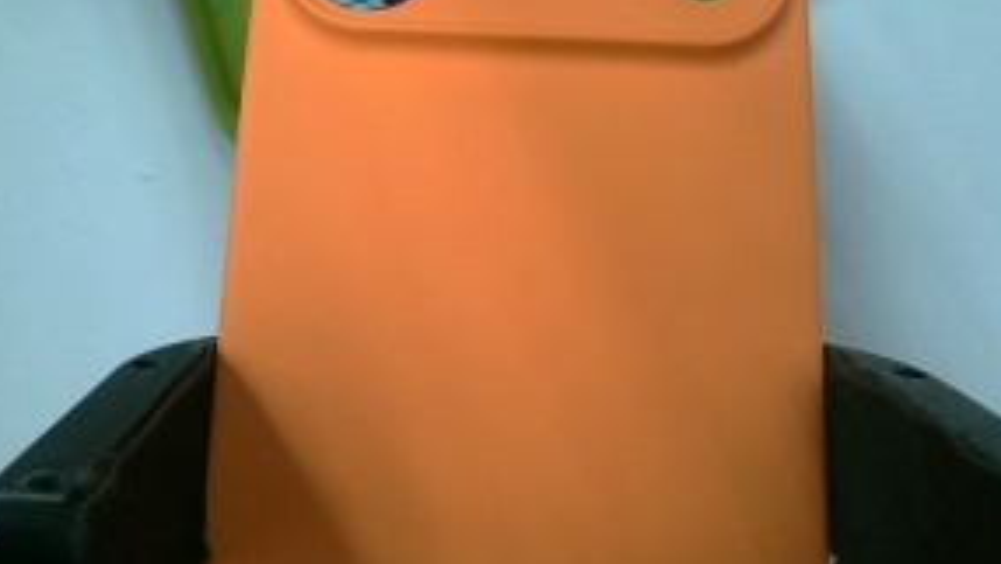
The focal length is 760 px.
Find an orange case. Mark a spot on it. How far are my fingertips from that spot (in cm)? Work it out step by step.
Where the fingertips would meet: pixel (498, 370), depth ~ 11.2 cm
Orange case: pixel (523, 551), depth ~ 7.9 cm
Forward = object depth - fingertip depth = 7.9 - 11.2 = -3.3 cm
Right of the fingertips ~ 0.0 cm
Down from the fingertips ~ 1.7 cm
Distance = sqrt(forward**2 + right**2 + down**2) = sqrt((-3.3)**2 + 0.0**2 + 1.7**2) = 3.7 cm
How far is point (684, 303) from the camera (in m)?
0.083
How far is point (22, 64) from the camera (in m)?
0.184
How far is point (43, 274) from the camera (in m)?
0.173
